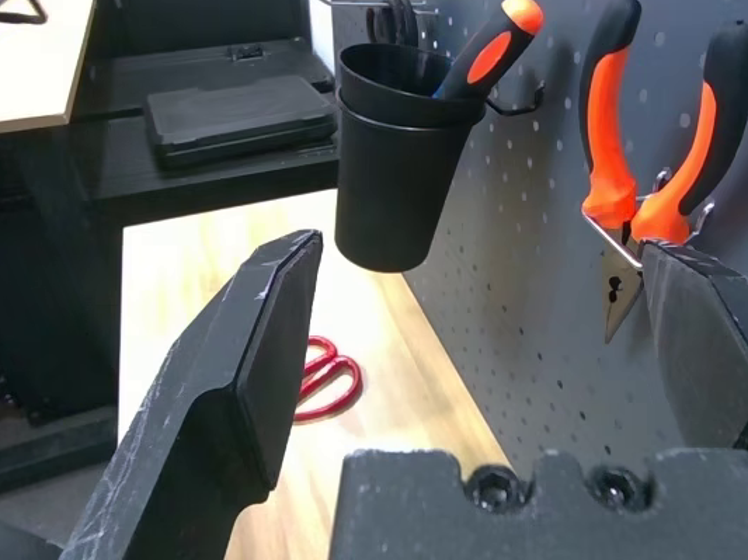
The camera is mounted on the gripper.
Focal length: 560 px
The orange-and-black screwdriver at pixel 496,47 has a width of 23 mm.
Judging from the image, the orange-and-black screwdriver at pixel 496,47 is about 61 mm long.
